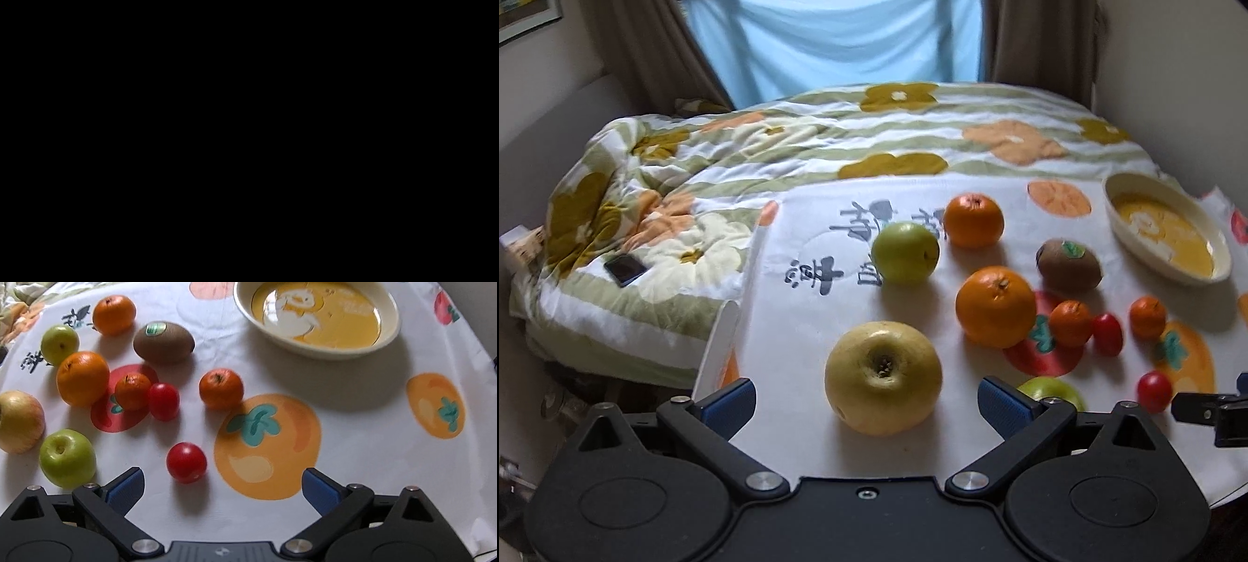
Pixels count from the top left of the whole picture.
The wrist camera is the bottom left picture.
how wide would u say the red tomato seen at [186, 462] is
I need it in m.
Just about 0.031 meters.

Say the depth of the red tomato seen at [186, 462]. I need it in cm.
Its depth is about 18.7 centimeters.

